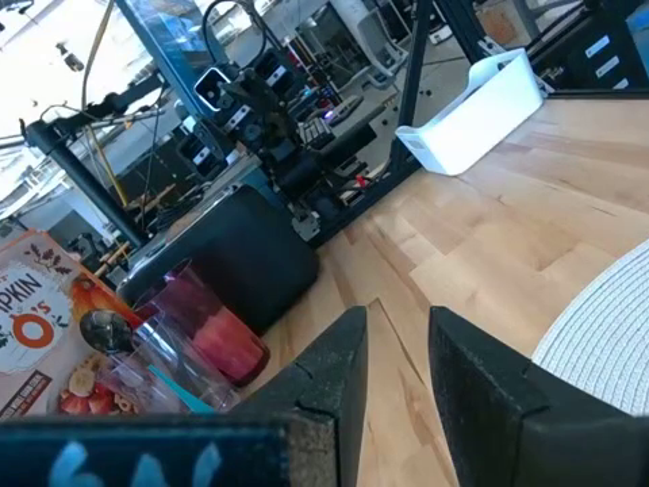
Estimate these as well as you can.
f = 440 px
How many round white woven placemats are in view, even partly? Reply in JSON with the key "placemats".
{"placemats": 1}
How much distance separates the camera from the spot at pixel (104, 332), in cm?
50.8 cm
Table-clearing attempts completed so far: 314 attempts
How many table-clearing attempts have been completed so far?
314 attempts
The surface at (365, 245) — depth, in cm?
64.6 cm
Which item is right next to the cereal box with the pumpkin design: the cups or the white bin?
The cups
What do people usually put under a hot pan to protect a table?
A trivet or heatproof mat
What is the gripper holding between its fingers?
Nothing, it looks empty
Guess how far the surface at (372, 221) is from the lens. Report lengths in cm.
69.8 cm
